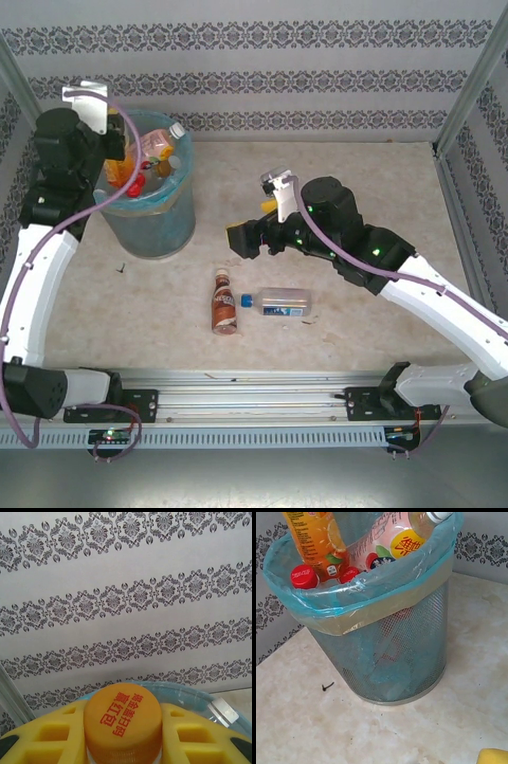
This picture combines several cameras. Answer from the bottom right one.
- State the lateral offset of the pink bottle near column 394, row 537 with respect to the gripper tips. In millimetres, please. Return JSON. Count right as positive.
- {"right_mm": 55}
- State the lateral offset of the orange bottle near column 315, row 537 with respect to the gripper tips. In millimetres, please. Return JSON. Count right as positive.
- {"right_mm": -38}
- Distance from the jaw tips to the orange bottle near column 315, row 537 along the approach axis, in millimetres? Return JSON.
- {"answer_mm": 259}
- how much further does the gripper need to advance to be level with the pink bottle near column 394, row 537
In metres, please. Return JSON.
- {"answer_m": 0.270}
